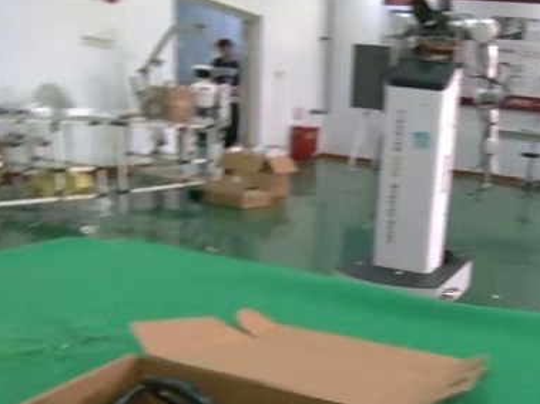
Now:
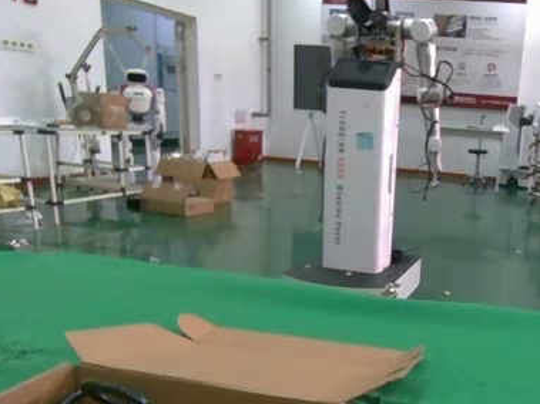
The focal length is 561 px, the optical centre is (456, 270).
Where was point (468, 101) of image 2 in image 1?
[522, 104]
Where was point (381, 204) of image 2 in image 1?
[434, 204]
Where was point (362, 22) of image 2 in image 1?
[423, 22]
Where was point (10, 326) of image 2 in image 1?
[78, 312]
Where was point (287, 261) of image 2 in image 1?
[337, 257]
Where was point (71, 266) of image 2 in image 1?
[137, 255]
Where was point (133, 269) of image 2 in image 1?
[194, 260]
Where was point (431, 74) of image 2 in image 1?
[489, 75]
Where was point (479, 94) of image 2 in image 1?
[534, 97]
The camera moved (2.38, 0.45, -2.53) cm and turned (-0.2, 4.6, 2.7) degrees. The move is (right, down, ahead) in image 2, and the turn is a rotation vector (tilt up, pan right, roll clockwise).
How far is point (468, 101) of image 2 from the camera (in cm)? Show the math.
In image 1: (522, 104)
Lens distortion: small
Corrected for the turn = (522, 104) rotated by (0.2, -4.6, -2.7) degrees = (469, 101)
Shift in x = 469 - 468 = 1 px, too small to triangulate
Depth by eye ≈ 656.3 cm
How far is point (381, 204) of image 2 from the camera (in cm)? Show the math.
In image 1: (434, 204)
Lens distortion: small
Corrected for the turn = (434, 204) rotated by (0.2, -4.6, -2.7) degrees = (385, 204)
Shift in x = 385 - 381 = 4 px, too small to triangulate
Depth by eye ≈ 258.8 cm
